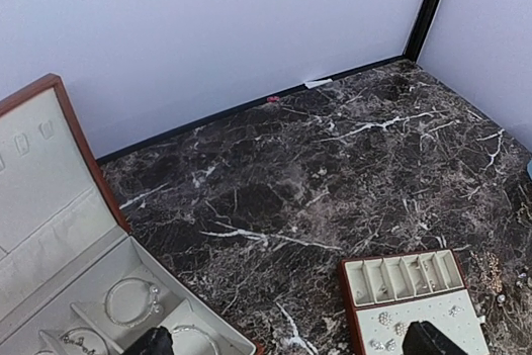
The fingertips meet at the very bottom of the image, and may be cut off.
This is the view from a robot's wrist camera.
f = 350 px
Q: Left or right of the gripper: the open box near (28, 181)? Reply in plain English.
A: Confirmed: left.
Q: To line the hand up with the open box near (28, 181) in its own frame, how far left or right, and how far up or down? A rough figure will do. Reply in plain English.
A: Move the gripper 21 cm to the left and 2 cm down.
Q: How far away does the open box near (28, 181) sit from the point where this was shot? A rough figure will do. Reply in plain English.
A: About 23 cm.
